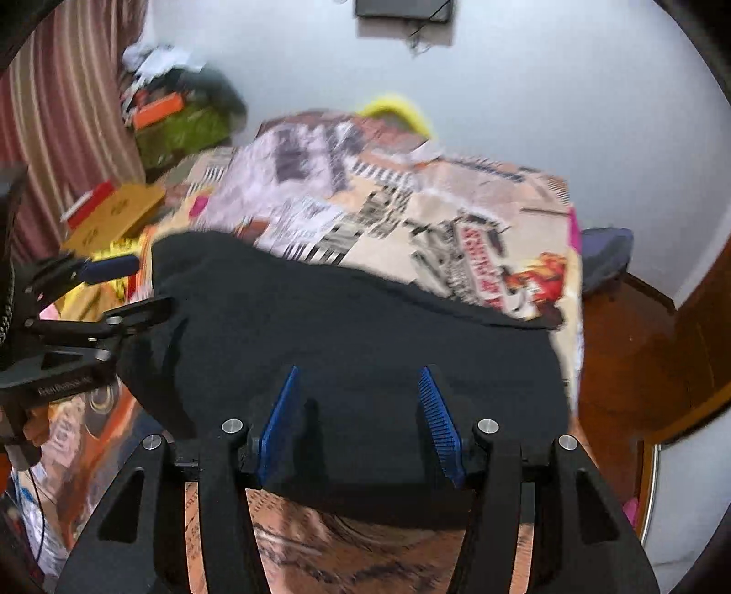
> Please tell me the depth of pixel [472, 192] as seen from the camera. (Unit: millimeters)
It's about 478 mm away.
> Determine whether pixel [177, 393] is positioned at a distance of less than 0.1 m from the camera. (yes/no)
no
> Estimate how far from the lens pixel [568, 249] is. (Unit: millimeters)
Approximately 443 mm.
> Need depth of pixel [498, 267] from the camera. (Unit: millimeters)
414 mm, roughly.
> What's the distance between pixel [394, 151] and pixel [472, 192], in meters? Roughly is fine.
Best guess: 0.19 m.
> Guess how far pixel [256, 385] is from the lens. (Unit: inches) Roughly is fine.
I'd estimate 6 in.
